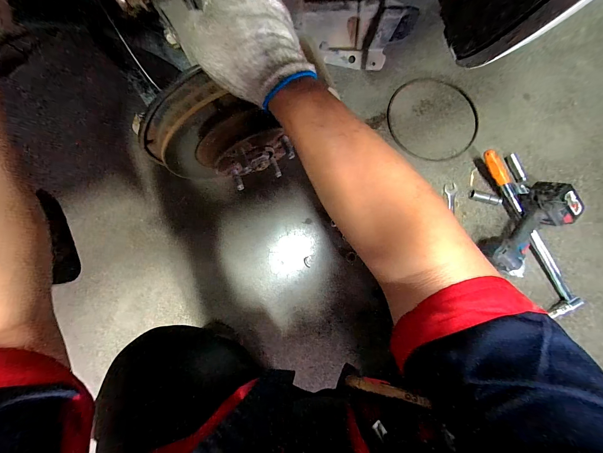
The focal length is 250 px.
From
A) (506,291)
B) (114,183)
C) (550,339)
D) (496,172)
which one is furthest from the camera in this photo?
(114,183)

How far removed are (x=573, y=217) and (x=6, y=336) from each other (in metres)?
0.98

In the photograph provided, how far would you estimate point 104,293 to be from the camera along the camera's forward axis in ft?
2.32

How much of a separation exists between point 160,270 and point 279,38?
2.243 feet

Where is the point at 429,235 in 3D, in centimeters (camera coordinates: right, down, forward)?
(10.5, 0.7, 20.7)

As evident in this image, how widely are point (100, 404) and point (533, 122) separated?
1.11 m

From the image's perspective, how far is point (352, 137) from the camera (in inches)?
8.74

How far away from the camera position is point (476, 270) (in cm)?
20.0

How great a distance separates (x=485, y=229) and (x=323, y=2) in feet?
2.48

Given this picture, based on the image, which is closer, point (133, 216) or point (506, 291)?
point (506, 291)

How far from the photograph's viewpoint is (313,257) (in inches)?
28.09

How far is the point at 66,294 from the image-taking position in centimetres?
68.0

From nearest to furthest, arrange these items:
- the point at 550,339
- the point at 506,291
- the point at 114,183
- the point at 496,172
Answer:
the point at 550,339 < the point at 506,291 < the point at 496,172 < the point at 114,183

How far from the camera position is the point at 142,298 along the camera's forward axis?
712 mm

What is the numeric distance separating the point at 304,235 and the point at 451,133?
0.50m

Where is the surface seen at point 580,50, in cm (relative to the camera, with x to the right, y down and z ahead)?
(76.3, -48.0, 69.5)

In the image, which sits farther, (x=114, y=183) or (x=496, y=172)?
(x=114, y=183)

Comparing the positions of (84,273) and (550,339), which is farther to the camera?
(84,273)

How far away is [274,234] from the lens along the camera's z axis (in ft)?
2.38

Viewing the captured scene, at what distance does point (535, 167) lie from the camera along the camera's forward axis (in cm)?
70.4

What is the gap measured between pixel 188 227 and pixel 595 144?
1164mm

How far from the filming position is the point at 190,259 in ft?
2.36

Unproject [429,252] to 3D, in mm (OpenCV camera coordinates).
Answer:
(105, 21, 209)
